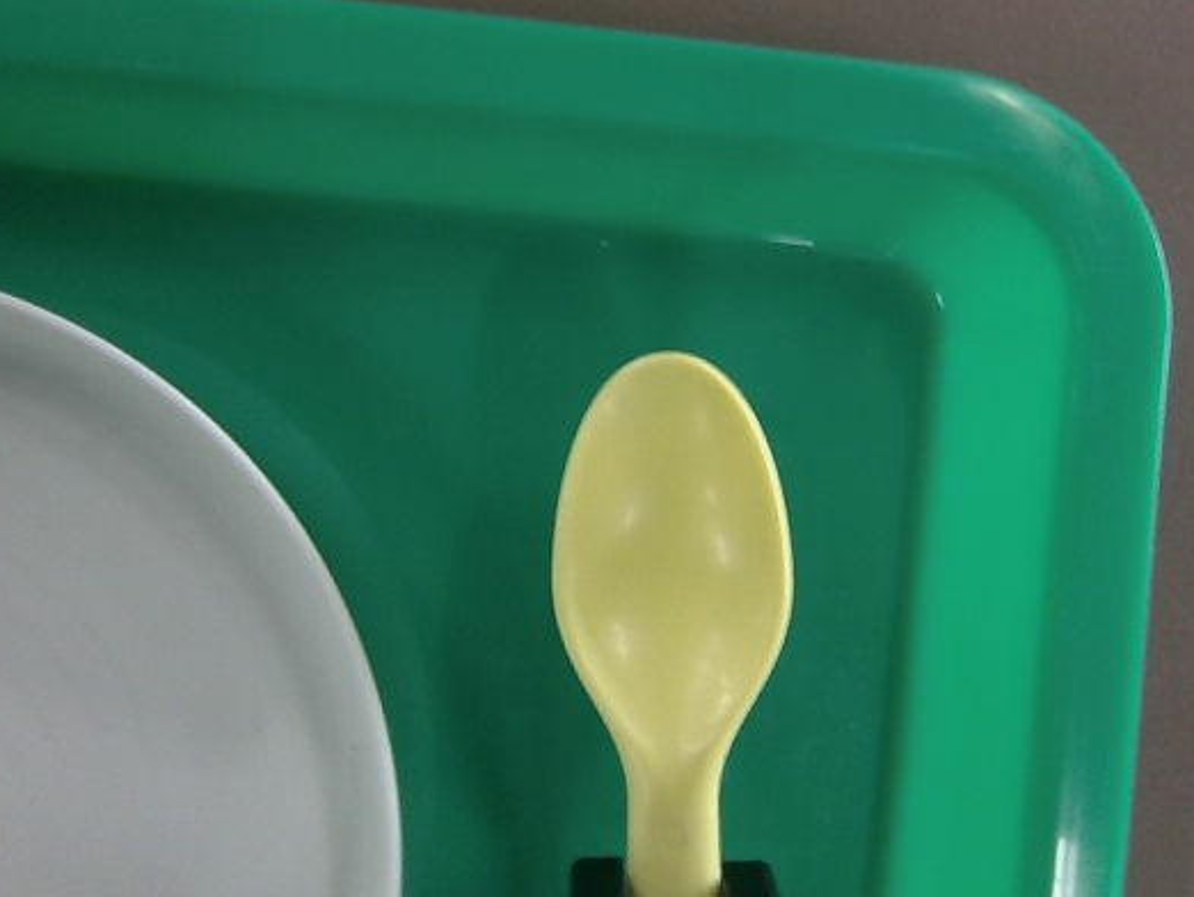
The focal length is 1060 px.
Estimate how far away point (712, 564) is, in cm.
16.1
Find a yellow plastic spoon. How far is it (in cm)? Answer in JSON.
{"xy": [671, 580], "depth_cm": 16.0}
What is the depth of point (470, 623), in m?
0.18
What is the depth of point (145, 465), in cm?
17.2
